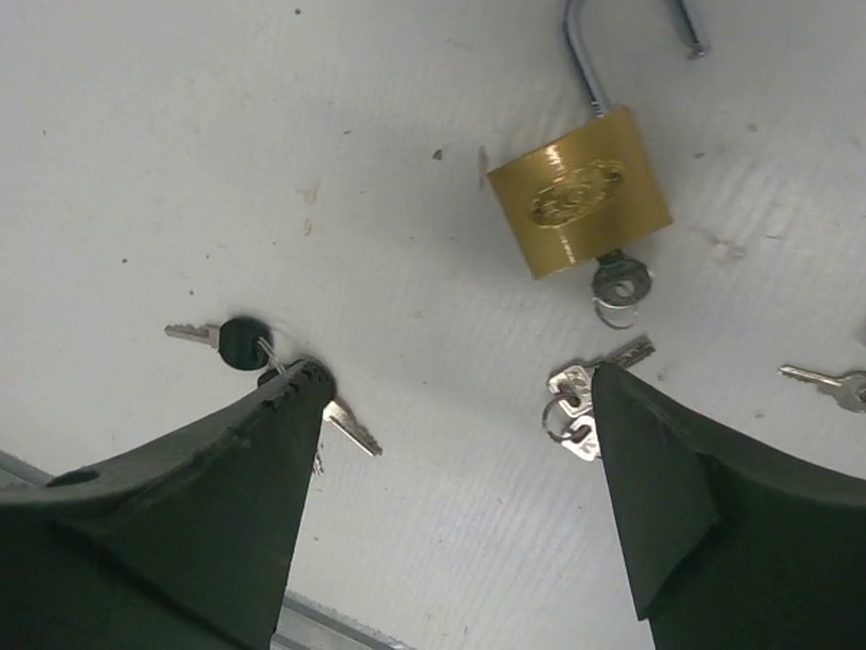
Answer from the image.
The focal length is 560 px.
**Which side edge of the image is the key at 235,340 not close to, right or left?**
Right

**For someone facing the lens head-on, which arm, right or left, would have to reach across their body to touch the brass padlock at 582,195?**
Right

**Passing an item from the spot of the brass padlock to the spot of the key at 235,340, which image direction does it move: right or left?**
Left

